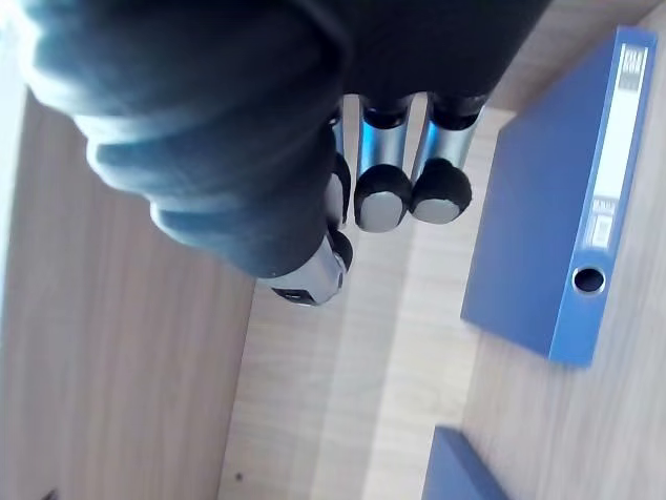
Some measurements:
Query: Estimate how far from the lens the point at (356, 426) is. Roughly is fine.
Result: About 497 mm from the camera.
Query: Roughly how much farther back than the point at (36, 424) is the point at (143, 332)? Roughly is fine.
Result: 89 mm.
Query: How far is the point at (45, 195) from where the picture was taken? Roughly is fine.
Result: It's roughly 168 mm from the lens.
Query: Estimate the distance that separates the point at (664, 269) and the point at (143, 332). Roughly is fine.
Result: Best guess: 393 mm.
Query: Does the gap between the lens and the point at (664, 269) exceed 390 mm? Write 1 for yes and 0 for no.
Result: 0
